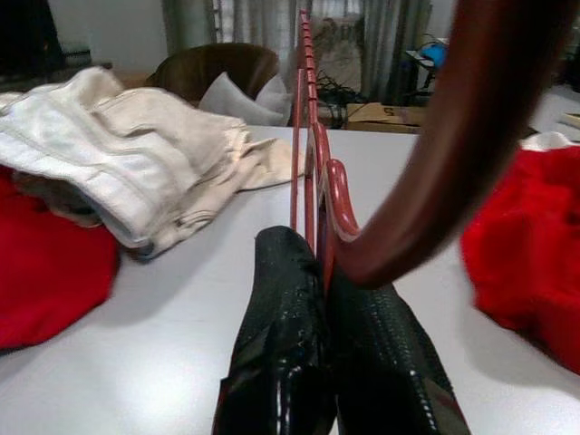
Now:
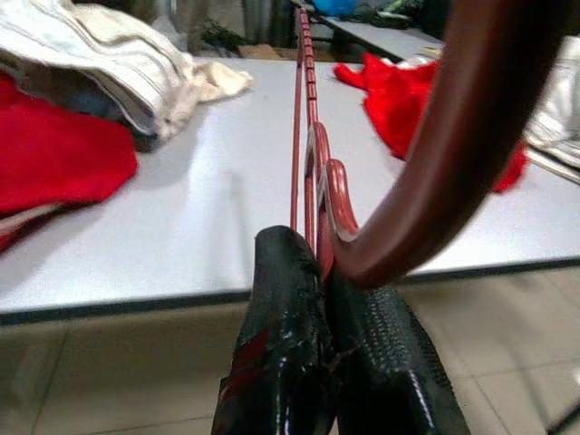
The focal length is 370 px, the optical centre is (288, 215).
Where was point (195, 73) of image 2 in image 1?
[244, 157]
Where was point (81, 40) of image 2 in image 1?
[86, 138]
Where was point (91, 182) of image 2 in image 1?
[28, 320]
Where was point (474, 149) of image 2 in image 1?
on the gripper
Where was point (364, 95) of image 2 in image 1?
hidden
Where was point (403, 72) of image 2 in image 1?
[527, 158]
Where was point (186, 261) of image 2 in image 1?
out of view
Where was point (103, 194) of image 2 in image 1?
[37, 338]
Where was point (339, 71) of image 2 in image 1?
hidden
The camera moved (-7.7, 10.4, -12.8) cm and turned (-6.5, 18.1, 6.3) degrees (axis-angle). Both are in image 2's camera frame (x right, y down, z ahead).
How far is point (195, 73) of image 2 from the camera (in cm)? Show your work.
Match in image 1: (244, 157)
Lens distortion: small
Without the rotation = (244, 157) rotated by (6.5, -18.1, -6.3) degrees = (104, 118)
Disparity in x = 104 - 195 = -91 px
Pixels from centre = 104 - 288 = -184 px
Depth = (focal length * move right - pixels from centre * move ahead) / disparity = (370 * (-7.7) - (-184) * (-12.8)) / (-91) = (-2849 - 2355.2) / (-91) = -5204.2 / (-91) = 57.2 cm
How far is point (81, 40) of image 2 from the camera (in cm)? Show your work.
Match in image 1: (86, 138)
Lens distortion: small
Without the rotation = (86, 138) rotated by (6.5, -18.1, -6.3) degrees = (-130, 101)
Disparity in x = -130 - 81 = -211 px
Pixels from centre = -130 - 288 = -418 px
Depth = (focal length * move right - pixels from centre * move ahead) / disparity = (370 * (-7.7) - (-418) * (-12.8)) / (-211) = (-2849 - 5350.4) / (-211) = -8199.4 / (-211) = 38.9 cm
